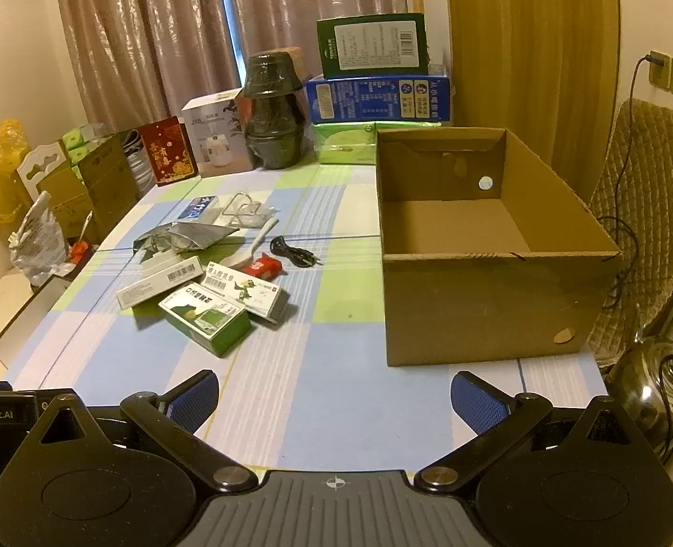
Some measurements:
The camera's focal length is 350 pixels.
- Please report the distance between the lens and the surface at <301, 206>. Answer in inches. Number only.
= 24.2
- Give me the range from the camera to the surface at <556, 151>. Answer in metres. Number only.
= 0.819
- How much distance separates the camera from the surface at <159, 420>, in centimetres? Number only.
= 7.1
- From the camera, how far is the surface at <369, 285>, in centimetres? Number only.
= 43.7
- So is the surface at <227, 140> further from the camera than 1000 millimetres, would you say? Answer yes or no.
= No
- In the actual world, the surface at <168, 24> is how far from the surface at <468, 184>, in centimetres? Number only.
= 167.0
